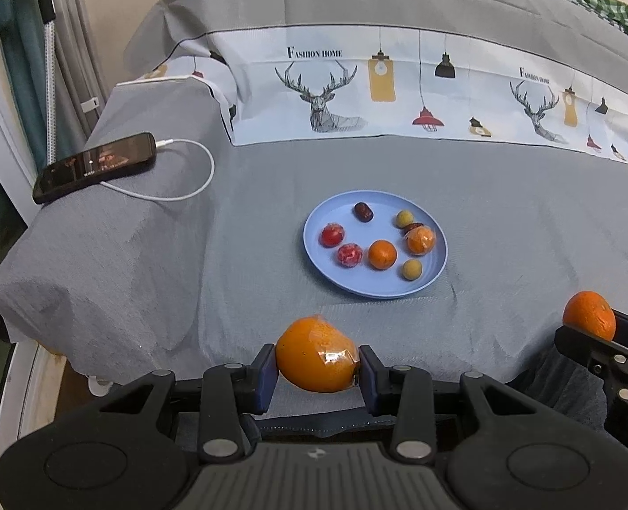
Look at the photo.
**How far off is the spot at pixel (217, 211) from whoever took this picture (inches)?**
It's about 20.0 inches away.

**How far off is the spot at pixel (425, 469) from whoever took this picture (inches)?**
It's about 2.0 inches away.

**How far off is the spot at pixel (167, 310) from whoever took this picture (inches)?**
It's about 11.6 inches away.

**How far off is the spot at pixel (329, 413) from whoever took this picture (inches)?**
It's about 13.2 inches away.

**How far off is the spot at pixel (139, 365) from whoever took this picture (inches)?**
It's about 9.5 inches away.

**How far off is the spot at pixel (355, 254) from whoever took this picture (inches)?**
It's about 16.6 inches away.

